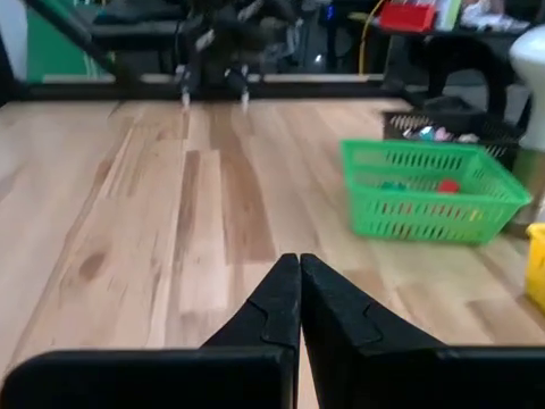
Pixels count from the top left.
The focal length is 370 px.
For it to be horizontally centred in the picture, the black basket at 424,118 would have to travel to the left.
Given the location of the green basket at 416,214, the move that brings the black basket at 424,118 there in camera terms is 9 centimeters to the left, 13 centimeters down and 19 centimeters back.
